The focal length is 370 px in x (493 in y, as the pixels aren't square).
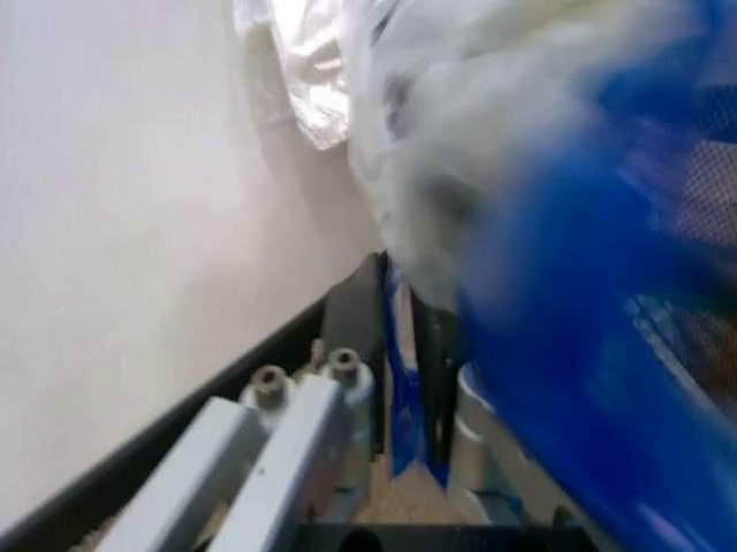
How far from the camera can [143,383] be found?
0.342 metres

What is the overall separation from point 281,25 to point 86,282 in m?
0.212

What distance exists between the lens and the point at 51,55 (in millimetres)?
236

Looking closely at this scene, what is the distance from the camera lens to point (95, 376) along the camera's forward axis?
317 millimetres

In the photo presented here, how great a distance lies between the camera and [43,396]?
0.301 metres

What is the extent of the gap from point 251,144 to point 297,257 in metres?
0.099

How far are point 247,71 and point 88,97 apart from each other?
0.109 metres

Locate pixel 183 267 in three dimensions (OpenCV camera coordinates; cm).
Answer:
(-15.9, -0.7, 32.6)

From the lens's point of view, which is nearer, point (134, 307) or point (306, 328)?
point (134, 307)

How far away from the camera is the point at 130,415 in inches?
13.62

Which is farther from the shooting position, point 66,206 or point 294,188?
point 294,188

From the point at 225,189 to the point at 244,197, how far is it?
0.059ft

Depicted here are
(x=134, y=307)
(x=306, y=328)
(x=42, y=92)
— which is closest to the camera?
(x=42, y=92)

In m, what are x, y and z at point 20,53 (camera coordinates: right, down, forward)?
(-0.213, -0.104, 0.229)

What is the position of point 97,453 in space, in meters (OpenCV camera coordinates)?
(-0.247, 0.123, 0.341)

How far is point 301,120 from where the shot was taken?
288 mm

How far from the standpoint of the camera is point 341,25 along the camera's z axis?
260 mm

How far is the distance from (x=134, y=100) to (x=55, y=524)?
0.300 m

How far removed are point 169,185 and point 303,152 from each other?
11.6cm

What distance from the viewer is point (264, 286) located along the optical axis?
375 mm

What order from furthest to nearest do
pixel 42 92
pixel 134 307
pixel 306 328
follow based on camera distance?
pixel 306 328, pixel 134 307, pixel 42 92

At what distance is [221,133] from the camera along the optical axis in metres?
0.306
